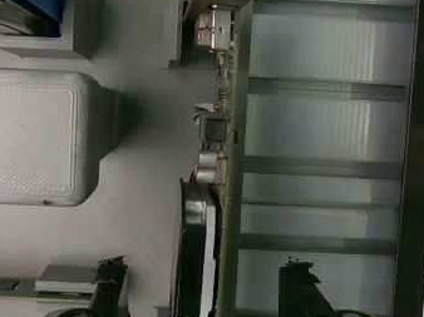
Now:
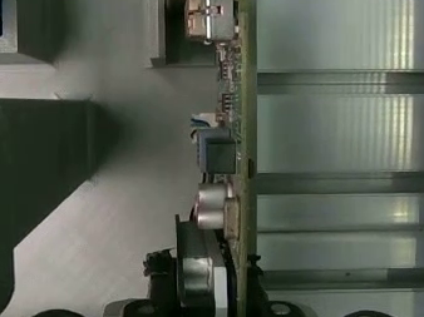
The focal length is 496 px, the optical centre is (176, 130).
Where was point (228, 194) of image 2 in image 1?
[219, 155]
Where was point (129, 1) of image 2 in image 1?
[153, 15]
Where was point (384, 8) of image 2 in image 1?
[351, 31]
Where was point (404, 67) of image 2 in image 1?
[364, 79]
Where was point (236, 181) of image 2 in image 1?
[225, 146]
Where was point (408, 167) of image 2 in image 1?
[363, 157]
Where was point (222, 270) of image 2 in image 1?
[212, 208]
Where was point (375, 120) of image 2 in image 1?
[340, 119]
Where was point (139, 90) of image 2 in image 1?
[156, 85]
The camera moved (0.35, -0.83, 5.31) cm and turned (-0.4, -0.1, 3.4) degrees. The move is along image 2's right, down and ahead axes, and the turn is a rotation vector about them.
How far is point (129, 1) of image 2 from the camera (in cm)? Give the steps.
Match in image 1: (153, 15)
Lens distortion: small
With the camera's turn undone = (153, 15) rotated by (0.4, 0.1, -3.4) degrees = (147, 13)
Parallax in x = 147 - 129 = 18 px
Pixels from centre = 147 - 176 = -29 px
Depth = (focal length × move right - pixels from centre × move ahead) / parallax = (496 × 0.35 - (-29) × 5.31) / 18 = (173.6 - (-153.99)) / 18 = 327.59 / 18 = 18.2 cm
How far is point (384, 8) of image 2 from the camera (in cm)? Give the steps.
Match in image 1: (351, 31)
Lens distortion: small
With the camera's turn undone = (351, 31) rotated by (0.4, 0.1, -3.4) degrees = (346, 17)
Parallax in x = 346 - 384 = -38 px
Pixels from centre = 346 - 176 = 170 px
Depth = (focal length × move right - pixels from centre × move ahead) / parallax = (496 × 0.35 - 170 × 5.31) / (-38) = (173.6 - 902.7) / (-38) = -729.1 / (-38) = 19.2 cm
